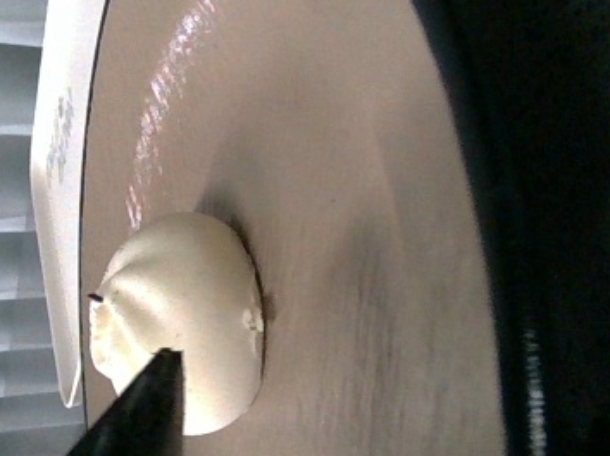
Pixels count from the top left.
The point at <173, 7> or the point at <176, 184>, farther from camera?
=> The point at <176, 184>
how far away is the point at <386, 353> from the camera in this shot
=> 12.2 cm
How far back from the point at <507, 198> is the point at <293, 171> along the optical axis?
=> 8.5 cm
I need the depth offset of the point at <116, 222> relative to the point at <562, 207>, please.
=> 12.3 cm
how far away is the point at <116, 222> from the point at <507, 198>
=> 19.9 cm
